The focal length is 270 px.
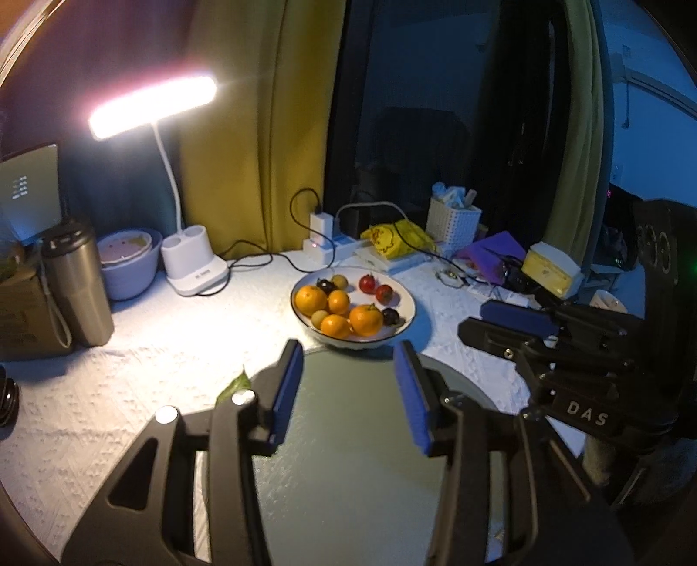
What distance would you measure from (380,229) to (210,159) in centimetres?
34.0

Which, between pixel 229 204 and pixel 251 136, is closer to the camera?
pixel 251 136

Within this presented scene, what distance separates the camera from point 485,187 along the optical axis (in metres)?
0.98

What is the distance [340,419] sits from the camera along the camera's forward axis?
0.796 ft

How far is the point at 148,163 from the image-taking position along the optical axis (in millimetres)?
303

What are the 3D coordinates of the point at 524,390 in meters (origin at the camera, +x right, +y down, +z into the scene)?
(0.237, 0.146, 0.278)

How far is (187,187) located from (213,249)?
0.13 metres

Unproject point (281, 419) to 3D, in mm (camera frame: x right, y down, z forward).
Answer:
(-21, 44, 76)

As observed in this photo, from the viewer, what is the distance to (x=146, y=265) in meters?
0.33

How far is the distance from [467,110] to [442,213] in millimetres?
481

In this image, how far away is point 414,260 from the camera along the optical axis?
0.54 m

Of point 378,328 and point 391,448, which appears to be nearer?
point 391,448

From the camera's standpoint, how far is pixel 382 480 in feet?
0.62

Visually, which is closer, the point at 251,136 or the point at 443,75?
the point at 251,136

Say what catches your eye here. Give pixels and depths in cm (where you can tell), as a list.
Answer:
- lilac bowl [128, 266]: 29.2 cm
- white plate [407, 301]: 39.4 cm
- lit desk lamp [191, 270]: 40.4 cm
- dark round plate [348, 457]: 20.7 cm
- steel tumbler [76, 283]

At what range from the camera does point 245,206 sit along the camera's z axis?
1.451ft

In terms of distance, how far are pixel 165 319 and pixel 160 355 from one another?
0.239ft

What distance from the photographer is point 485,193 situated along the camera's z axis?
3.287 feet
